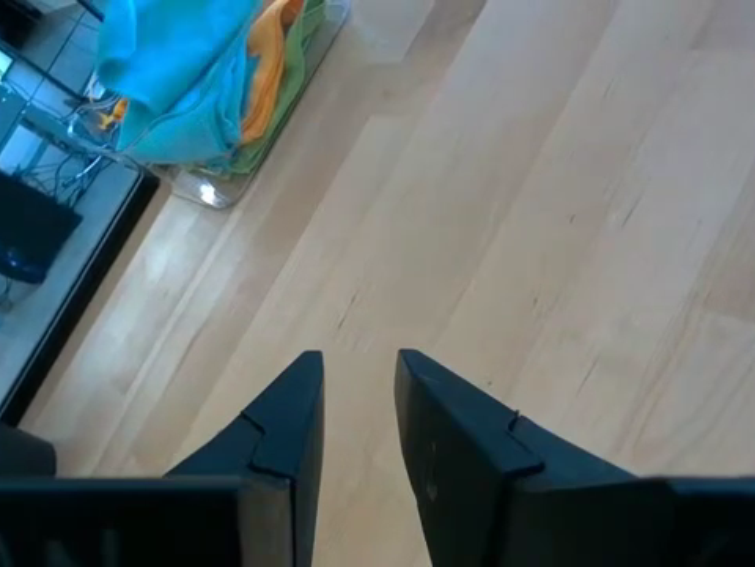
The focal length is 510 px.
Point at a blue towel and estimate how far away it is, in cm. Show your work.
Location: (172, 49)
Edges: (103, 81), (247, 81)
Size in the image = 247 - 103 = 144 px
Actual size: about 11.8 cm
Distance from the camera = focal length * actual size / size in the image = 510 * 11.8 / 144 = 41.8 cm
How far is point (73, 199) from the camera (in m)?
3.041
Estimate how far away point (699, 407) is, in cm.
20.0
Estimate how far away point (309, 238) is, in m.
0.377
